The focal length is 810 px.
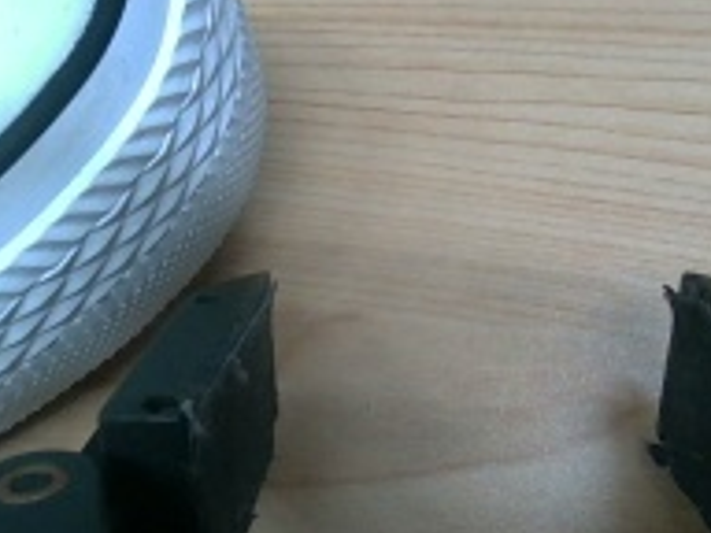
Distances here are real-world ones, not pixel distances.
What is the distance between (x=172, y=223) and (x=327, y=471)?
0.124 feet

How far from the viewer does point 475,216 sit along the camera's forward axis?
0.417 ft

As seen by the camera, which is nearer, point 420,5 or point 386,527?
point 386,527

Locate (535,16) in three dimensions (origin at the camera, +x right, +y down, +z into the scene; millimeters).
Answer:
(34, -47, 151)

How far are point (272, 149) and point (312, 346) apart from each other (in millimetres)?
38

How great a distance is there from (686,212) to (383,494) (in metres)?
0.065

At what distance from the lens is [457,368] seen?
11.3 cm

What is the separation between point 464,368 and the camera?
11.3 cm

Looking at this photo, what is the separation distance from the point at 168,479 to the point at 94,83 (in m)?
0.044

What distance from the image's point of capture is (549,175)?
0.130 metres

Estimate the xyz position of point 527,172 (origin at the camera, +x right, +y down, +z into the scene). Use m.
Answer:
(0.028, -0.015, 0.131)

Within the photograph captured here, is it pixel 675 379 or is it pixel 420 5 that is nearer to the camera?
pixel 675 379

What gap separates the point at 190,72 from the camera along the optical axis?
3.70 inches

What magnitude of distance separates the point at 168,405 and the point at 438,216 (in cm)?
6.8

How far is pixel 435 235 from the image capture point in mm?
125

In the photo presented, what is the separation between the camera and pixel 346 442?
0.355ft

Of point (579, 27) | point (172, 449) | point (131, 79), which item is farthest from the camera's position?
point (579, 27)

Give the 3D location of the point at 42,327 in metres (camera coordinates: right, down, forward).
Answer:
(-0.036, 0.007, 0.093)

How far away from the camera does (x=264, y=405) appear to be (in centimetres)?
8.9

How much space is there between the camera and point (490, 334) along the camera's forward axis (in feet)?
0.379

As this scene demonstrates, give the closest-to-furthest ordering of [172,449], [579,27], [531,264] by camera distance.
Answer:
[172,449], [531,264], [579,27]

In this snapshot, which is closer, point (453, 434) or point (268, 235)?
point (453, 434)

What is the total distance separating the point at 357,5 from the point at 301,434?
0.087m
